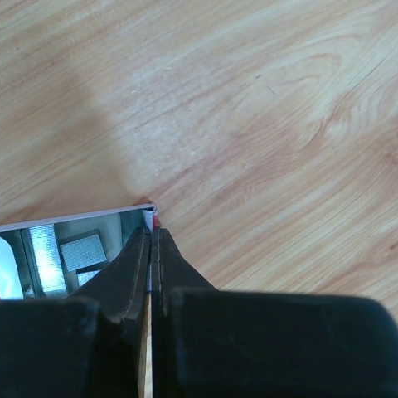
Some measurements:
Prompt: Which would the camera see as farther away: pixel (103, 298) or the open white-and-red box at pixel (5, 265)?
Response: The open white-and-red box at pixel (5, 265) sits farther back.

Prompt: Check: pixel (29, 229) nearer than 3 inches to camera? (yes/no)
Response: no

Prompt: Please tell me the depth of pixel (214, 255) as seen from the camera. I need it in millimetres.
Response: Approximately 165 millimetres.

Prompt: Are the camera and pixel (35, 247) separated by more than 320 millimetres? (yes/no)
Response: no

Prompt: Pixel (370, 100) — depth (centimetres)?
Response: It's 16.6 centimetres away.

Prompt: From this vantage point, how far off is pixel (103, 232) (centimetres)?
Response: 14.2 centimetres.

